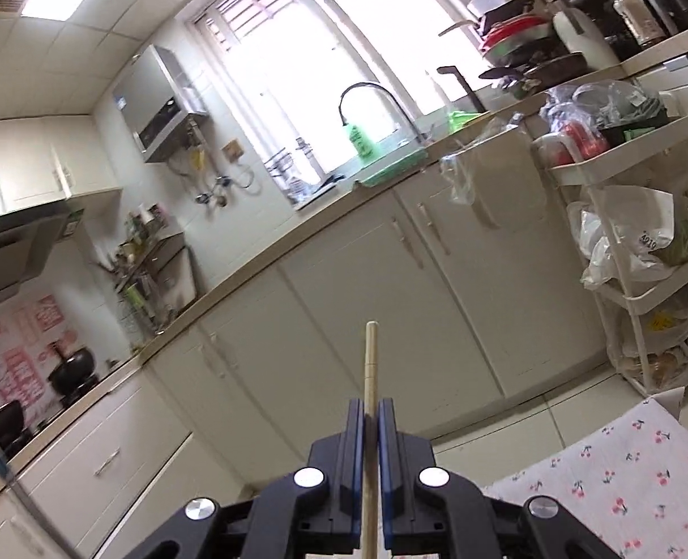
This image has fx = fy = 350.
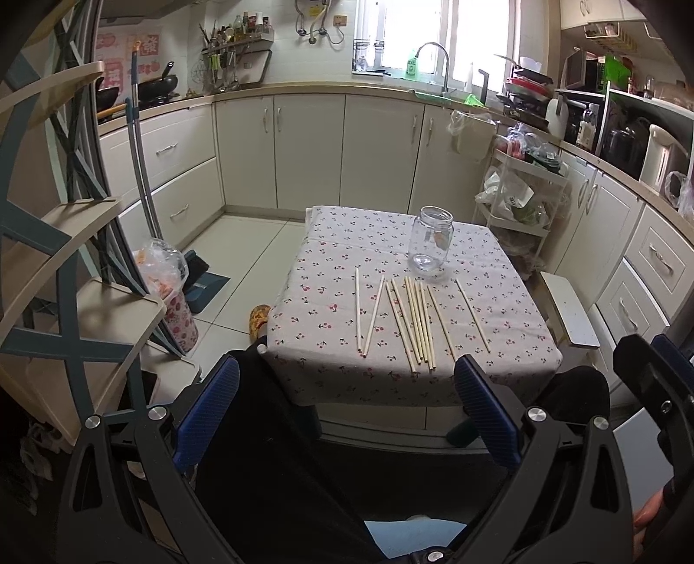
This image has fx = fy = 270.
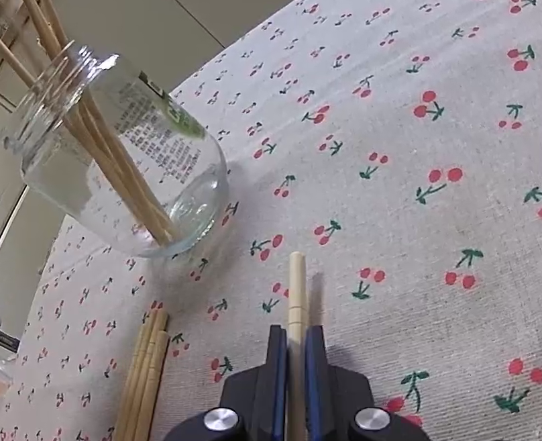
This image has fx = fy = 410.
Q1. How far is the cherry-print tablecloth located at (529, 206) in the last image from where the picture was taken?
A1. Roughly 0.105 meters.

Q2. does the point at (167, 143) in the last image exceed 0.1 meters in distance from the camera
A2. Yes.

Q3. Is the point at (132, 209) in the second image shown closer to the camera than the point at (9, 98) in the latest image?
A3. Yes.

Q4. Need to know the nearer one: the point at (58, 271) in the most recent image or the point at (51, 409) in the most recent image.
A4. The point at (51, 409) in the most recent image.

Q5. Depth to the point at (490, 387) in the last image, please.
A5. Roughly 0.085 meters.

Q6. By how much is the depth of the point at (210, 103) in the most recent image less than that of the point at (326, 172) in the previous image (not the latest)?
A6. 0.984 meters.

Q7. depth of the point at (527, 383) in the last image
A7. Roughly 0.079 meters.

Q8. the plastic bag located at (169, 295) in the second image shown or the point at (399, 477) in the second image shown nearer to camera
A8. The point at (399, 477) in the second image shown.

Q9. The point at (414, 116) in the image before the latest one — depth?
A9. Roughly 1.045 meters.

